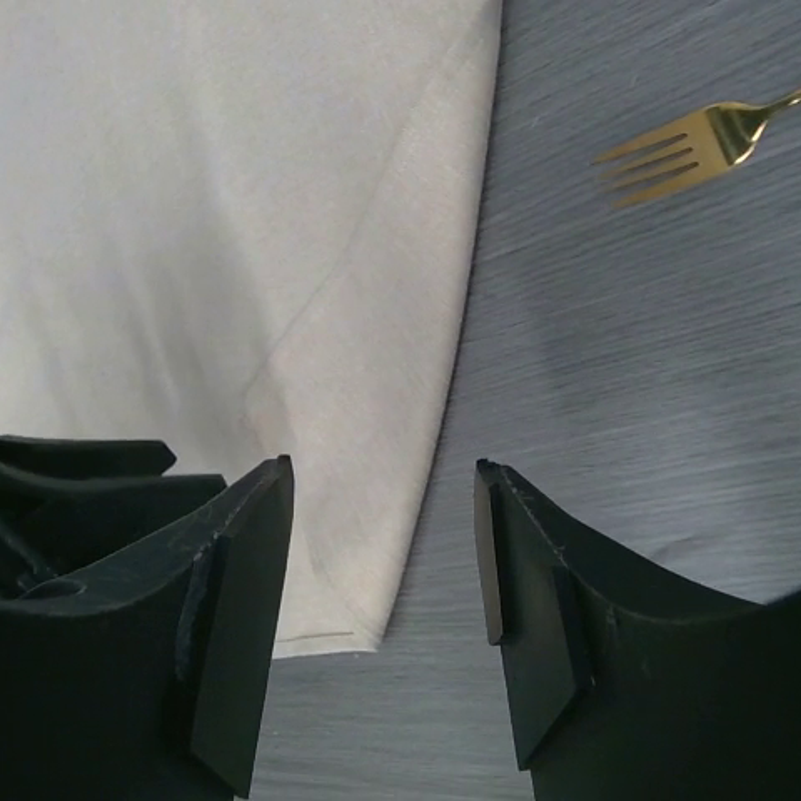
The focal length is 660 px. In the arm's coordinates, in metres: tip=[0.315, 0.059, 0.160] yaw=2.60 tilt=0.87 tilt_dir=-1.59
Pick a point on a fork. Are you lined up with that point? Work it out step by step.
Fork: pixel (696, 149)
Spot straight below the gripper: (567, 399)
Gap right in the image ≈ 0.045 m
Gap up in the image ≈ 0.095 m
Image right, in the arm's axes = (cos(yaw), sin(yaw)) = (cos(2.60), sin(2.60)) = (-0.857, 0.516)
Image up, in the arm's axes = (-sin(yaw), cos(yaw)) = (-0.516, -0.857)
Move = gap right × image right + gap up × image up = 0.045 × (-0.857, 0.516) + 0.095 × (-0.516, -0.857) = (-0.088, -0.058) m
Target = tip + move = (0.315, 0.059) + (-0.088, -0.058) = (0.227, 0.001) m
Distance to move = √((-0.088)² + (-0.058)²) = 0.105 m
Lined up (within 0.02 m)? 0.105 ≥ 0.02, so no
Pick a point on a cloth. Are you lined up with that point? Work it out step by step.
Cloth: pixel (196, 212)
Spot straight below the gripper: (567, 399)
Gap right in the image ≈ -0.205 m
Gap up in the image ≈ 0.088 m
Image right, in the arm's axes = (cos(yaw), sin(yaw)) = (cos(2.60), sin(2.60)) = (-0.857, 0.516)
Image up, in the arm's axes = (-sin(yaw), cos(yaw)) = (-0.516, -0.857)
Move = gap right × image right + gap up × image up = -0.205 × (-0.857, 0.516) + 0.088 × (-0.516, -0.857) = (0.130, -0.181) m
Target = tip + move = (0.315, 0.059) + (0.130, -0.181) = (0.445, -0.122) m
Distance to move = √(0.130² + (-0.181)²) = 0.223 m
Lined up (within 0.02 m)? 0.223 ≥ 0.02, so no
